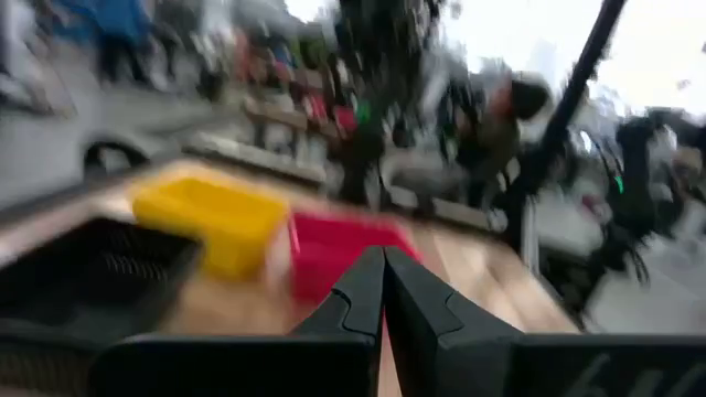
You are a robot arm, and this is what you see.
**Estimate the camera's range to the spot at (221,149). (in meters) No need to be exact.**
0.84 meters

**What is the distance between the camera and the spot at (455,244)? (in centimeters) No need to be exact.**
73 centimeters

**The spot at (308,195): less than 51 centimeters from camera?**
nope

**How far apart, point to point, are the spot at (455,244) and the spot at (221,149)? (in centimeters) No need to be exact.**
57 centimeters

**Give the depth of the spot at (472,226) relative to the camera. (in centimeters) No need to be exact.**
81 centimeters

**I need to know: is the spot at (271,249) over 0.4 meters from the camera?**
yep

